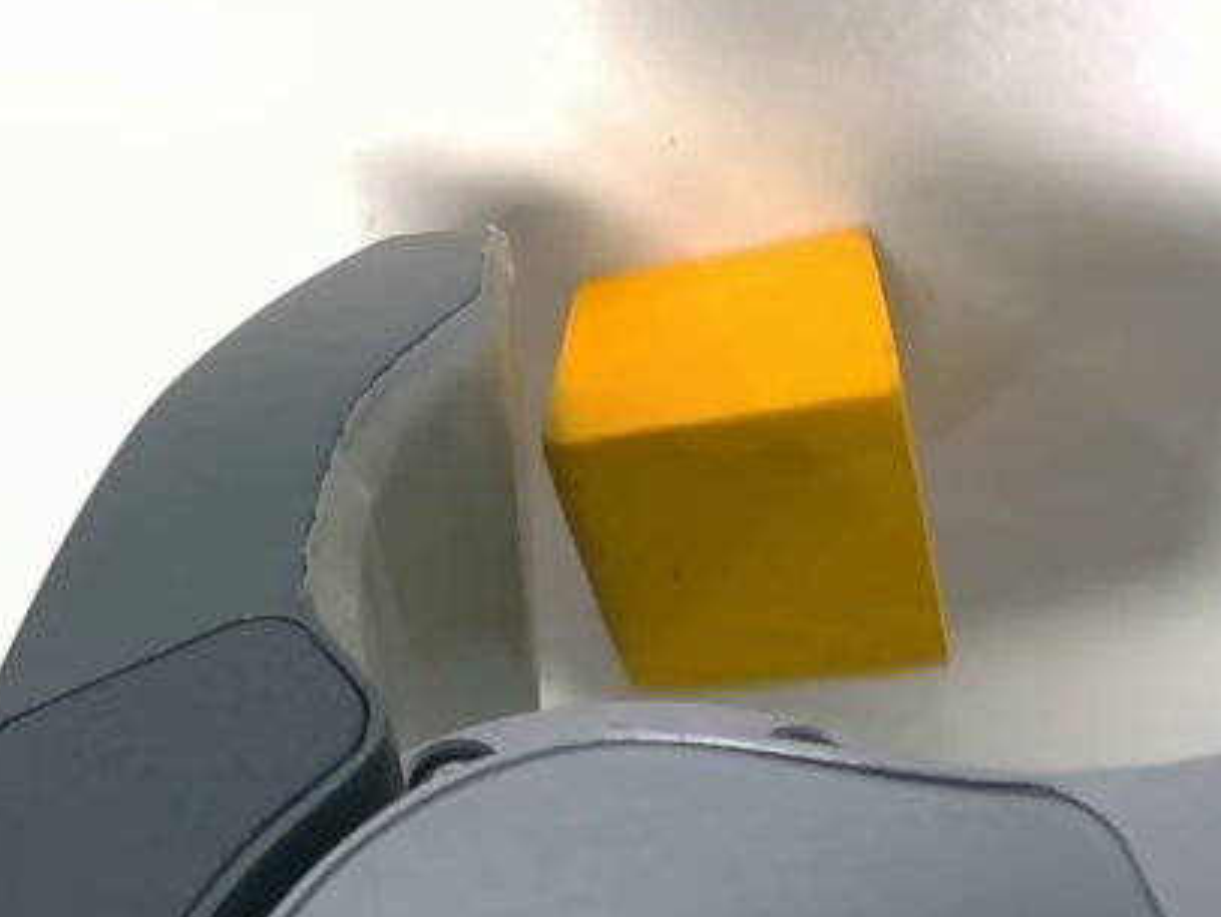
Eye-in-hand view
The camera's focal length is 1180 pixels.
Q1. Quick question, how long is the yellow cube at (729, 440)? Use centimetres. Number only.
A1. 5.4

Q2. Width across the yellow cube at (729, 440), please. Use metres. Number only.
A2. 0.037

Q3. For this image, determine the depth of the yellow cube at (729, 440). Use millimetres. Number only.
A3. 123

